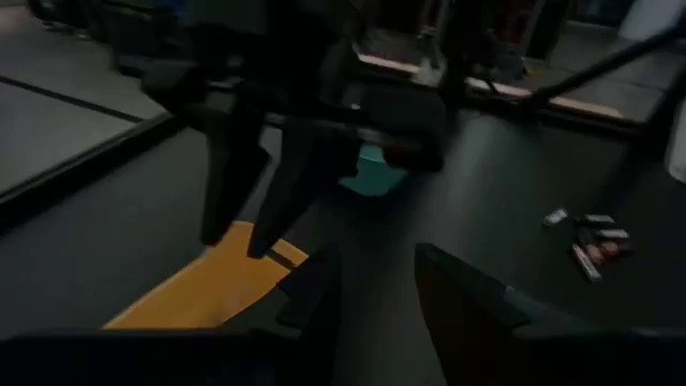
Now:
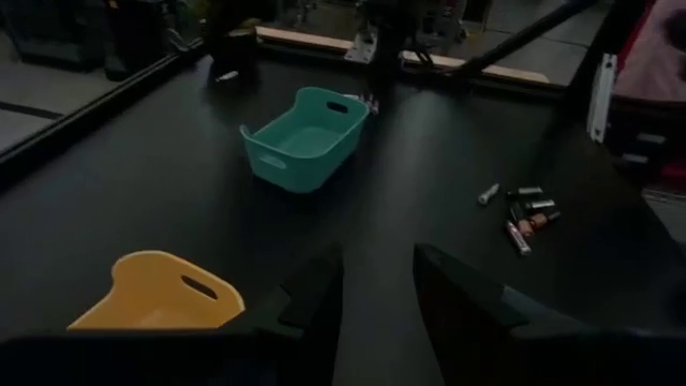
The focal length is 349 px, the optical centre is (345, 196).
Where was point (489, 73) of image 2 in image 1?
[557, 104]
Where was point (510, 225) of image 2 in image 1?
[577, 249]
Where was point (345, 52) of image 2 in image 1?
[411, 75]
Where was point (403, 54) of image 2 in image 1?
[469, 80]
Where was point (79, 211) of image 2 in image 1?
[175, 191]
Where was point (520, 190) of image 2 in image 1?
[588, 217]
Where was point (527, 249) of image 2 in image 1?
[597, 275]
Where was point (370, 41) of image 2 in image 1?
[436, 67]
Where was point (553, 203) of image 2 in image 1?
[625, 233]
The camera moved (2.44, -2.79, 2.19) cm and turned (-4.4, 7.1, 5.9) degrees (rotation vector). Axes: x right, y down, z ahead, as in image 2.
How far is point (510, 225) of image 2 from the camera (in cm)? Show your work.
In image 1: (577, 249)
Lens distortion: small
Corrected for the turn = (577, 249) rotated by (4.4, -7.1, -5.9) degrees = (521, 199)
Disparity in y = 199 - 225 = -26 px
Pixels from centre = 199 - 196 = 3 px
Depth = (focal length · move down - pixels from centre · move ahead) / disparity = (349 · (-2.79) - 3 · 2.19) / (-26) = (-973.71 - 6.57) / (-26) = -980.28 / (-26) = 37.7 cm
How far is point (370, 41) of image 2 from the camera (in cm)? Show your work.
In image 1: (436, 67)
Lens distortion: small
Corrected for the turn = (436, 67) rotated by (4.4, -7.1, -5.9) degrees = (378, 32)
Disparity in y = 32 - 41 = -9 px, too small to triangulate
Estimated depth ≈ 73.8 cm
